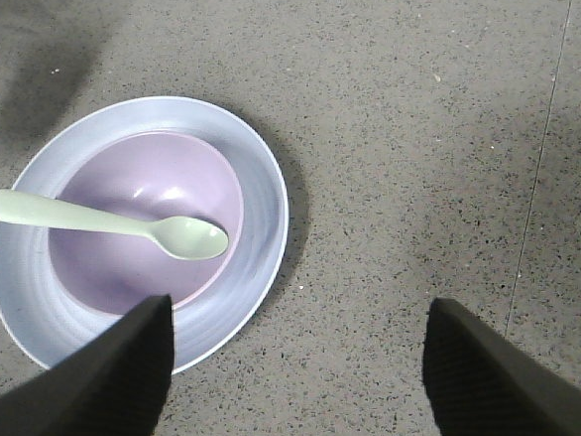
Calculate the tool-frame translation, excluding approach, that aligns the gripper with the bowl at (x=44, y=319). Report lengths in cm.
18.5 to the left and 12.9 down
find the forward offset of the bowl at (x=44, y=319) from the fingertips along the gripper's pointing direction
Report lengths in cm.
20.2
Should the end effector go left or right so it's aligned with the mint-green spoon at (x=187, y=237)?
left
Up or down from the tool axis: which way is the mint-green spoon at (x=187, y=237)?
down
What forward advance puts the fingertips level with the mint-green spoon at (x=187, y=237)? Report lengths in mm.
229
